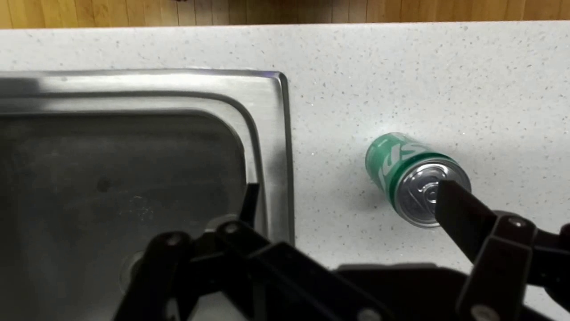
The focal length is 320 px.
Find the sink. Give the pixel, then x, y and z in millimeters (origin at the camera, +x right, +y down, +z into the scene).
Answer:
(269, 116), at (-18, -40, 323)

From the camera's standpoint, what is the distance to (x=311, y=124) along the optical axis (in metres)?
0.328

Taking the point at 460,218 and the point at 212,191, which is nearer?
the point at 460,218

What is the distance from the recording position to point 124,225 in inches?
19.73

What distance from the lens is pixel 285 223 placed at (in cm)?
35.0

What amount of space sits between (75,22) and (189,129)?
1.009m

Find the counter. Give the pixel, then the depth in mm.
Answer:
[338, 89], 318 mm

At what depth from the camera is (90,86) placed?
321mm

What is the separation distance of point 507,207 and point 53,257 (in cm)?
63.7

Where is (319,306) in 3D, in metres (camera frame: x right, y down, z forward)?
(0.007, 0.033, 0.072)

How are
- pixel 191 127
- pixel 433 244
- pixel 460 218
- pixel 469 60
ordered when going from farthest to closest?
pixel 191 127, pixel 433 244, pixel 469 60, pixel 460 218

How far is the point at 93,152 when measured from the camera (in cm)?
47.1

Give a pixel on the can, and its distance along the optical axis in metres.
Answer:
(413, 178), 0.234 metres

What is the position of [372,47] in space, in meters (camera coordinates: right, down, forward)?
(0.081, -0.104, 0.308)

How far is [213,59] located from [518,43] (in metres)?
0.289

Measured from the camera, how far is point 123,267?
1.722 ft

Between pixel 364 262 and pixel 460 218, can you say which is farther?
pixel 364 262

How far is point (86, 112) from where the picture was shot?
33.6cm

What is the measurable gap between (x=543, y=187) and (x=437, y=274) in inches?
13.15

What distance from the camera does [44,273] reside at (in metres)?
0.518
